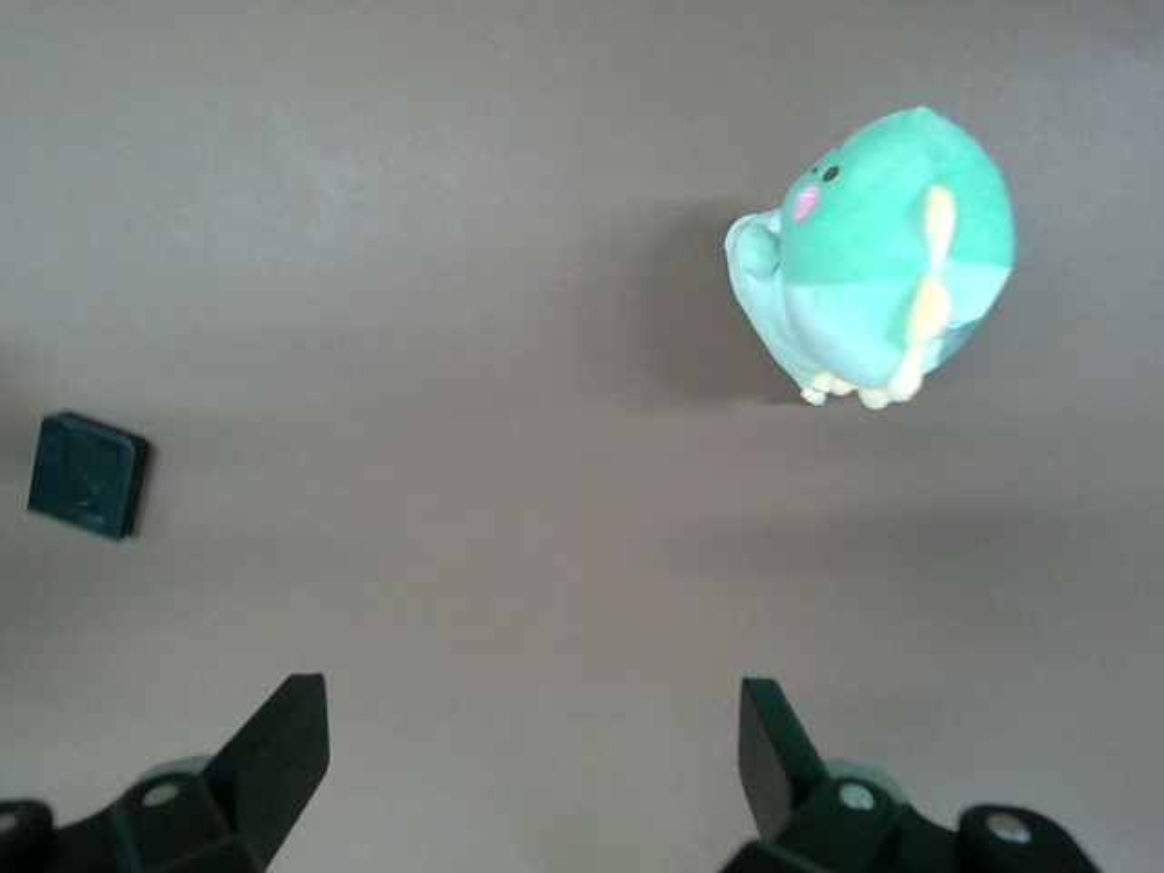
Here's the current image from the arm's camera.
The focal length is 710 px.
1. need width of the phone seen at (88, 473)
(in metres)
It's about 0.078m across.
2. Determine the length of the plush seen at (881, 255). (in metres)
It comes to about 0.165m.
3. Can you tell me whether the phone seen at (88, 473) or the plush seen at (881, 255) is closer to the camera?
That would be the plush.
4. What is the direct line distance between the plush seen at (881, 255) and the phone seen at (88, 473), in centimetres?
Straight line: 55.5cm.
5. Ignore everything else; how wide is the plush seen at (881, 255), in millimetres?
The plush seen at (881, 255): about 110mm.
